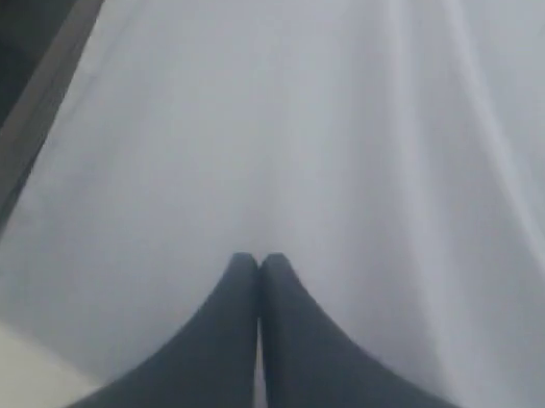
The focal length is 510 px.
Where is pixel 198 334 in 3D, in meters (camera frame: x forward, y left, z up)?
(0.081, 0.011, -0.020)

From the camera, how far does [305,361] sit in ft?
0.242

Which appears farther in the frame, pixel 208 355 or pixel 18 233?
pixel 18 233

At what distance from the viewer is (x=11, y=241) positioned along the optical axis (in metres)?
0.812

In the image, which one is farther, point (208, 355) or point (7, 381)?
point (7, 381)

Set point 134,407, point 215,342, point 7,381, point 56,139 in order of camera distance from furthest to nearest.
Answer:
point 56,139 > point 7,381 > point 215,342 > point 134,407

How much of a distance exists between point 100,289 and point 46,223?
13.9 centimetres

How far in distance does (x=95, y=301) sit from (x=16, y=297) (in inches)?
5.57

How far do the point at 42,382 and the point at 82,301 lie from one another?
0.152m

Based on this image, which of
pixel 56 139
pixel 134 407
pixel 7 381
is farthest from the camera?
pixel 56 139

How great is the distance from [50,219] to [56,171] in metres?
0.076

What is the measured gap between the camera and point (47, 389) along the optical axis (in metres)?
0.663

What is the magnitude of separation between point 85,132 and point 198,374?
79.7cm

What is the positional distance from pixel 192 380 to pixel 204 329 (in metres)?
0.016

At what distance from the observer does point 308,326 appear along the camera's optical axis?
0.280 ft

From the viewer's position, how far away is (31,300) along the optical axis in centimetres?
82.5

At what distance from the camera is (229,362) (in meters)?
0.072

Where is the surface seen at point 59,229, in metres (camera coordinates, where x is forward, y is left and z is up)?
(0.806, 0.332, -0.039)

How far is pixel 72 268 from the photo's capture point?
0.807 metres

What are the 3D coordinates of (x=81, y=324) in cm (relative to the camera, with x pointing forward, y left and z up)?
(79.7, 29.0, -18.2)

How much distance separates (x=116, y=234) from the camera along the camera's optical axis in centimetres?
77.8

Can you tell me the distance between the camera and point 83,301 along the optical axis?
80.1 centimetres
